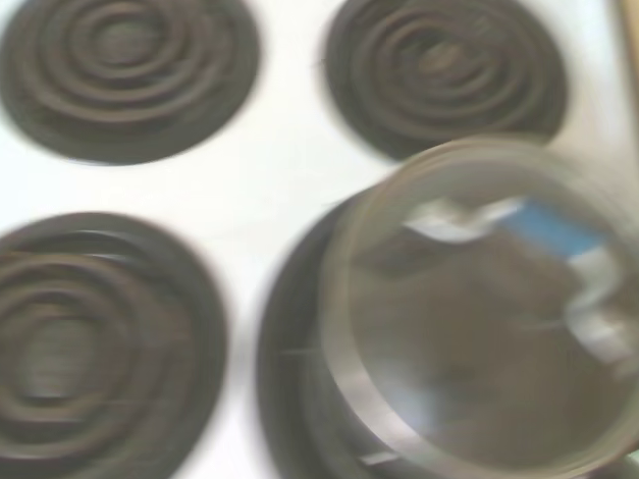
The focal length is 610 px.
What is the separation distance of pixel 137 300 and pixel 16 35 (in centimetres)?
21.6

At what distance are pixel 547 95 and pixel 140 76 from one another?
0.942 feet

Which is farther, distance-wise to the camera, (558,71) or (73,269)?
(558,71)

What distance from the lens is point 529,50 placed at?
45.4cm

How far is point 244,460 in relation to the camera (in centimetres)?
34.0

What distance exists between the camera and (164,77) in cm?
42.6

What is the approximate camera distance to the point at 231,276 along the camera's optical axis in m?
0.380

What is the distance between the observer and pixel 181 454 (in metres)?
0.335

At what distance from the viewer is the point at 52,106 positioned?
0.408 metres

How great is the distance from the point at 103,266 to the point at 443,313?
0.202m

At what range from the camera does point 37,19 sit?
0.436 metres

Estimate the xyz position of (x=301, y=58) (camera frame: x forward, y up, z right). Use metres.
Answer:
(0.448, 0.132, -0.013)

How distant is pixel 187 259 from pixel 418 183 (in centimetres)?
15.1

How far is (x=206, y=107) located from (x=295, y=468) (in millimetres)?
242

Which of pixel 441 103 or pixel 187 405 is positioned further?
pixel 441 103

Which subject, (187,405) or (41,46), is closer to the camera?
(187,405)

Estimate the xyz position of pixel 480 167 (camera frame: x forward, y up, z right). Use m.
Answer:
(0.324, 0.038, 0.086)

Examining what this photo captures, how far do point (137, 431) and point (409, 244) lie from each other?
7.06 inches

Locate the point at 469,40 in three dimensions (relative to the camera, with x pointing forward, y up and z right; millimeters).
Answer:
(455, 148, 111)

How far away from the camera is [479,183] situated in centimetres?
32.9

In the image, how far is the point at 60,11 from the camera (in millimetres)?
441
